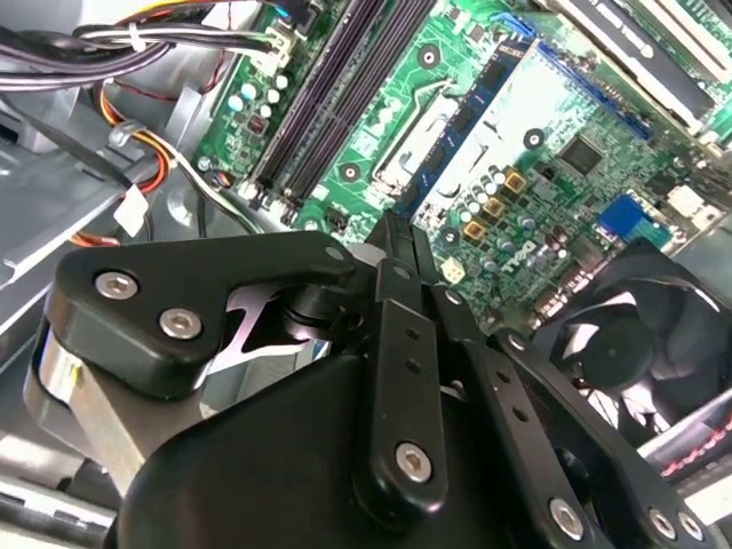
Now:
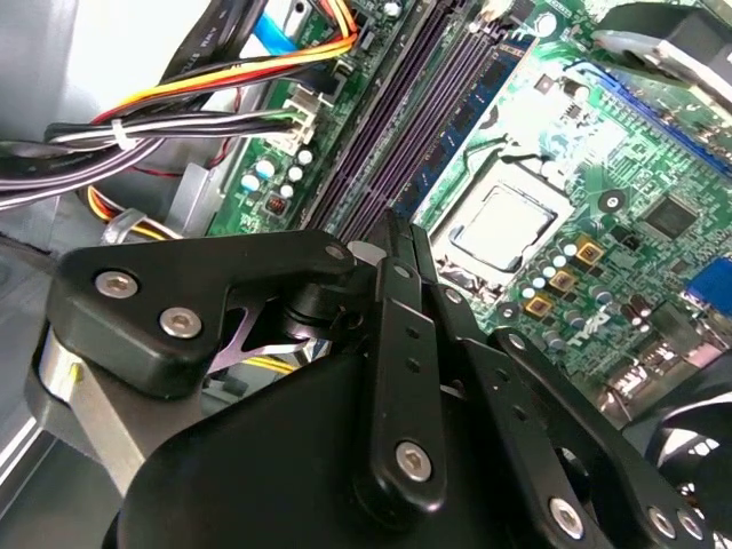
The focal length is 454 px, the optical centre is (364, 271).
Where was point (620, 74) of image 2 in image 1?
[529, 22]
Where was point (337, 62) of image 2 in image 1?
[311, 2]
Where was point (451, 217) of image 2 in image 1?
[401, 145]
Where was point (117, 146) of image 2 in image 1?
[131, 48]
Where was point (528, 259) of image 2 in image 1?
[466, 186]
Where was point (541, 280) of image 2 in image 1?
[476, 205]
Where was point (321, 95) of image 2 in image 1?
[297, 28]
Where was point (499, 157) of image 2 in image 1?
[440, 93]
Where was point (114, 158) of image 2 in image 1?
[128, 57]
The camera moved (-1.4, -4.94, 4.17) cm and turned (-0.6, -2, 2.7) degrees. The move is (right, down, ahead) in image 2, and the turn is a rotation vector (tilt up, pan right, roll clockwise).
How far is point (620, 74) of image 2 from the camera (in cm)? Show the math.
Same point in image 1: (529, 22)
Lens distortion: small
Without the rotation = (529, 22) rotated by (0.6, 2, -2.7) degrees = (536, 4)
Parallax in x = 536 - 620 = -84 px
Pixels from centre = 536 - 364 = 172 px
Depth = (focal length · move right - pixels from centre · move ahead) / parallax = (454 · (-1.4) - 172 · 4.17) / (-84) = (-635.6 - 717.24) / (-84) = -1352.84 / (-84) = 16.1 cm
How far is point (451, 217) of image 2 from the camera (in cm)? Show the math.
Same point in image 1: (401, 145)
Lens distortion: small
Without the rotation = (401, 145) rotated by (0.6, 2, -2.7) degrees = (411, 137)
Parallax in y = 137 - 217 = -80 px
Pixels from centre = 137 - 271 = -134 px
Depth = (focal length · move down - pixels from centre · move ahead) / parallax = (454 · (-4.94) - (-134) · 4.17) / (-80) = (-2242.76 - (-558.78)) / (-80) = -1683.98 / (-80) = 21.0 cm
